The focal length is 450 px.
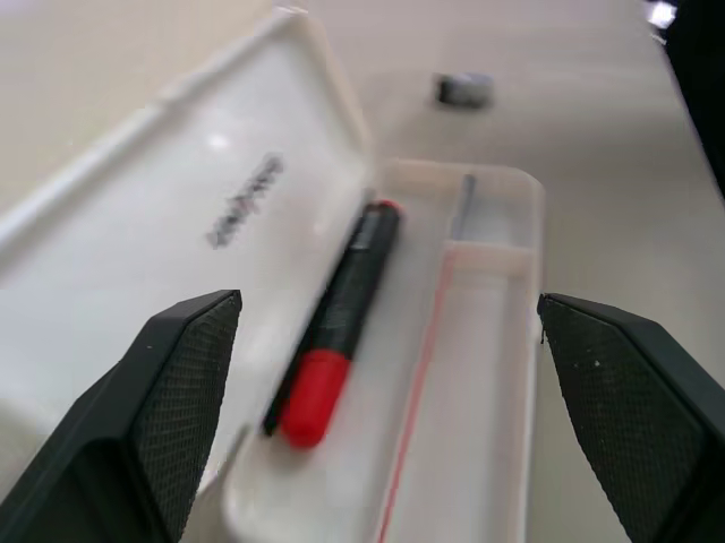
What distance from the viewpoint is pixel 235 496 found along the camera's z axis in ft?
0.47

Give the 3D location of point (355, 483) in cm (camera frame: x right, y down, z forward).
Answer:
(-0.2, 6.7, 14.1)

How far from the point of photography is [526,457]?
5.34 inches

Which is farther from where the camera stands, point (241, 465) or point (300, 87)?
point (300, 87)

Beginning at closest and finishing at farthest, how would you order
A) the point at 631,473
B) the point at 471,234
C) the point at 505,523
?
the point at 631,473 → the point at 505,523 → the point at 471,234

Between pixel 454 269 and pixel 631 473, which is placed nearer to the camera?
pixel 631 473

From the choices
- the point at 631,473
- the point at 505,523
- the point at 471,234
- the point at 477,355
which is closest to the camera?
the point at 631,473

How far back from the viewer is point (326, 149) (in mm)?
220

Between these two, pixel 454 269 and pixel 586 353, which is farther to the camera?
pixel 454 269

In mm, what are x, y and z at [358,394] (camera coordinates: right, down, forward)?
(-1, 45, 165)

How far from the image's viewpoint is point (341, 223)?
21.5 cm

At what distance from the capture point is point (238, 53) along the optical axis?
17.2 cm

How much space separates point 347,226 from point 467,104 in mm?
166

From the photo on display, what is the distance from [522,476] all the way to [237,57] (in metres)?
0.18

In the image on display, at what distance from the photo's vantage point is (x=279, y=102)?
193 mm

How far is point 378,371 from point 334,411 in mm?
23

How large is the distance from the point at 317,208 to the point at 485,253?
80 mm

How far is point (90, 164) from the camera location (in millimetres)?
121

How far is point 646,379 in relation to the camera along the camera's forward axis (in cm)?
6.6

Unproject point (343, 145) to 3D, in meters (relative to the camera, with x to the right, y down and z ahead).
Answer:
(-0.009, -0.067, 0.233)

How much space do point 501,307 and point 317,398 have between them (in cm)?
8.3

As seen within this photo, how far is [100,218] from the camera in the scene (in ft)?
0.40

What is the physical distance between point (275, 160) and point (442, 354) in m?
0.10
